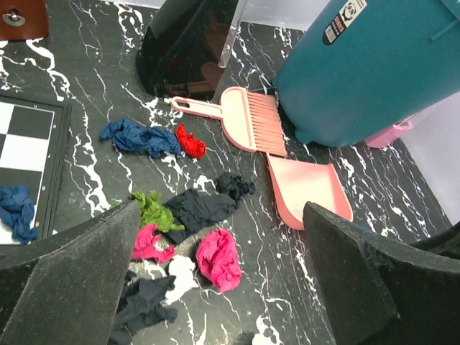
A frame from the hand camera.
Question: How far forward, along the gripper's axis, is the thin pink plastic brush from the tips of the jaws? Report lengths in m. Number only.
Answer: 0.285

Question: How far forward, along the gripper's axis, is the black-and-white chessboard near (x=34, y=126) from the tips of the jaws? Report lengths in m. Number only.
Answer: 0.141

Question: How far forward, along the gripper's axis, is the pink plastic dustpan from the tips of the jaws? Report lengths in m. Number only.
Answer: 0.206

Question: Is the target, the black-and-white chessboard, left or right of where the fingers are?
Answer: left

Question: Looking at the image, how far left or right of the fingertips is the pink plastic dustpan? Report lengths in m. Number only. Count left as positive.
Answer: -0.126

